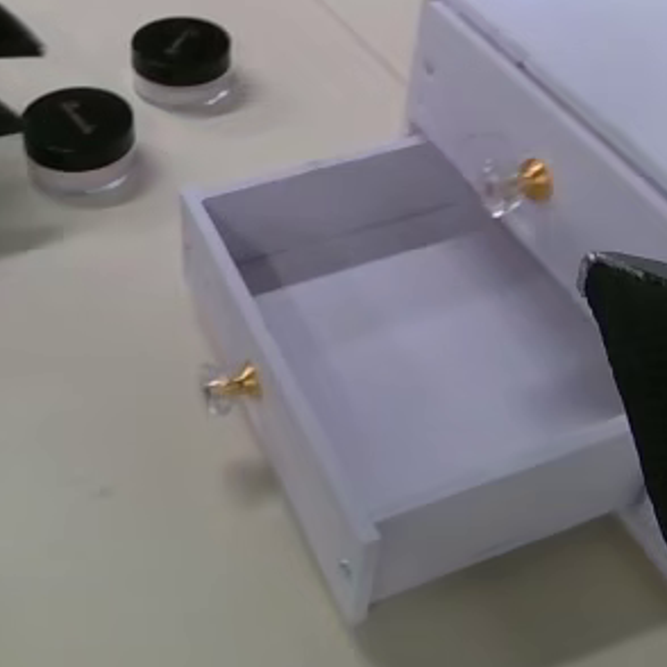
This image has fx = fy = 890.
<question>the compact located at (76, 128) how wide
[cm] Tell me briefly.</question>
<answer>The true width of the compact located at (76, 128) is 5.0 centimeters.</answer>
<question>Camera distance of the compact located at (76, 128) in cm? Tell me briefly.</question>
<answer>Relative to the camera, the compact located at (76, 128) sits at a depth of 42.0 centimeters.</answer>
